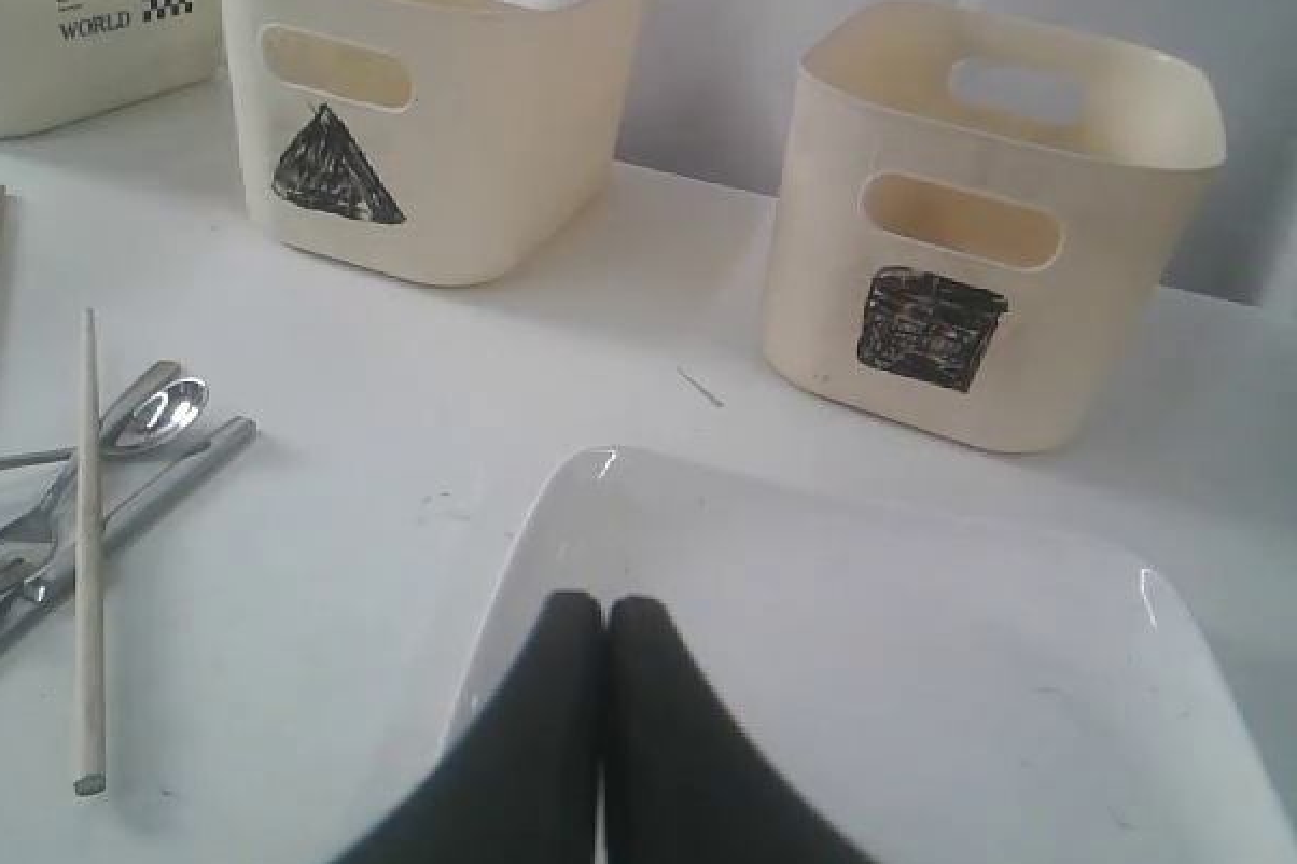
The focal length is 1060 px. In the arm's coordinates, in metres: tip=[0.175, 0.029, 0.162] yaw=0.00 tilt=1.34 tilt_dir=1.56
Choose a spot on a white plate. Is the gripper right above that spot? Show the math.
White plate: pixel (931, 645)
Going straight down, the gripper lands: below the image
Offset right in the image ≈ 0.132 m
Offset up in the image ≈ 0.178 m
Image right, in the arm's axes = (cos(yaw), sin(yaw)) = (cos(0.00), sin(0.00)) = (1.000, 0.000)
Image up, in the arm's axes = (-sin(yaw), cos(yaw)) = (0.000, 1.000)
Move = offset right · image right + offset up · image up = 0.132 · (1.000, 0.000) + 0.178 · (0.000, 1.000) = (0.132, 0.178) m
New position = tip + move = (0.175, 0.029) + (0.132, 0.178) = (0.307, 0.207) m
Length of the move = √(0.132² + 0.178²) = 0.222 m
Lined up (within 0.02 m)? 0.222 ≥ 0.02, so no
